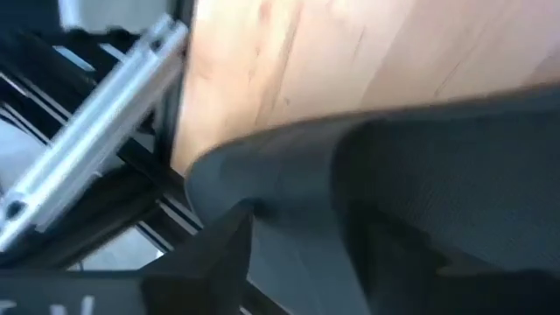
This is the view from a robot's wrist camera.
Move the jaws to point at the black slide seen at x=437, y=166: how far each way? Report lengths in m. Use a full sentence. In the wrist camera view, aligning the jaws with the black slide seen at x=437, y=166 takes a move of 0.052 metres to the right and 0.015 metres up.
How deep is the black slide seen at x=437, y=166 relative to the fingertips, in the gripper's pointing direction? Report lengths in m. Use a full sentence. Depth-wise, along the approach, the black slide seen at x=437, y=166 lies in front of the fingers by 0.007 metres.
